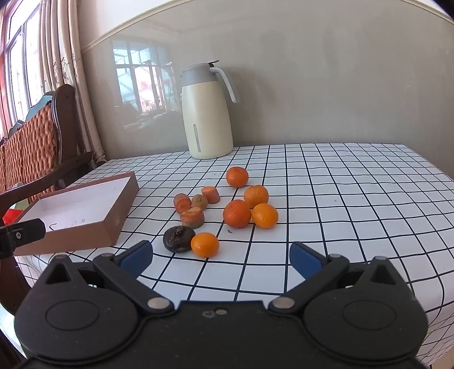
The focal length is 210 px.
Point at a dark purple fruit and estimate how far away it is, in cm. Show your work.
Location: (177, 237)
Opposite edges: (179, 225), (179, 252)
Size in the image = 252 − 225 = 27 px
True size ≈ 3.5 cm
Depth = focal length × true size ÷ size in the image = 210 × 3.5 ÷ 27 = 27.2 cm
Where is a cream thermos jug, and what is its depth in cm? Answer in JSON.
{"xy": [205, 113], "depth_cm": 53.7}
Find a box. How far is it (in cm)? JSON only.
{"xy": [82, 217], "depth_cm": 38.7}
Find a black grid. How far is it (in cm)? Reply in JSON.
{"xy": [360, 201], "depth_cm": 29.4}
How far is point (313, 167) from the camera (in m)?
0.439
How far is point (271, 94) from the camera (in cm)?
58.7
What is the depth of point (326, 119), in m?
0.572
